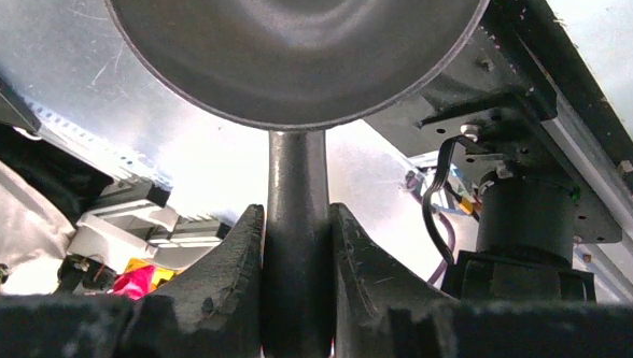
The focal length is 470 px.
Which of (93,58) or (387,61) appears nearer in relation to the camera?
(387,61)

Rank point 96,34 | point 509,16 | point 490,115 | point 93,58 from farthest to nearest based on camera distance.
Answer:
1. point 93,58
2. point 96,34
3. point 490,115
4. point 509,16

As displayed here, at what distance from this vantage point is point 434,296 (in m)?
0.08

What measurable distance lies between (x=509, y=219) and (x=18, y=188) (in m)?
0.82

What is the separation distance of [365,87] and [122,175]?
2.016 feet

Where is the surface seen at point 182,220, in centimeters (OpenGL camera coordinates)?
(-22.3, -6.9, -76.8)

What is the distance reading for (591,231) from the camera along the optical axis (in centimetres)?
39.4

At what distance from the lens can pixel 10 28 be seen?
14.96 inches

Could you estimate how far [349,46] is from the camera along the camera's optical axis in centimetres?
11.9

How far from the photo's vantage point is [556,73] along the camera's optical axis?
28.4 centimetres

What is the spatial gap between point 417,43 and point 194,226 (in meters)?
0.69

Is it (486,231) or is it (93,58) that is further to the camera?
(93,58)

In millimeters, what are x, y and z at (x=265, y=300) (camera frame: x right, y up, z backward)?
(-13, -30, -118)

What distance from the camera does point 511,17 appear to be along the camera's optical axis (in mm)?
251

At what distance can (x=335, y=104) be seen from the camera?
11.1cm

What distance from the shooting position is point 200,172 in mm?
552

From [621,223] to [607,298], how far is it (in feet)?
0.55

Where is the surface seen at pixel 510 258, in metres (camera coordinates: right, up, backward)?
(0.126, -0.051, -0.308)

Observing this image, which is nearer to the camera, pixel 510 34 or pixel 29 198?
pixel 510 34

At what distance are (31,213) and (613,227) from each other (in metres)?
0.86

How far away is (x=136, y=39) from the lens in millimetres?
98

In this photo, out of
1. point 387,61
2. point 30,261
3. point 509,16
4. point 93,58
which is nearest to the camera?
point 387,61

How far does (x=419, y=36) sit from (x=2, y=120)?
1.990 feet
